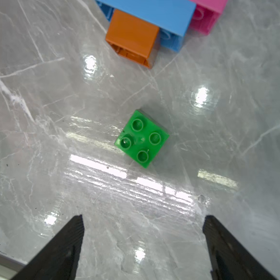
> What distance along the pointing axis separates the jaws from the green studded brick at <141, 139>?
Counting only the direction the gripper points, the green studded brick at <141, 139> is ahead of the jaw tips by 5 cm.
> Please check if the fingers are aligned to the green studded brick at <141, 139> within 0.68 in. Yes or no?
no
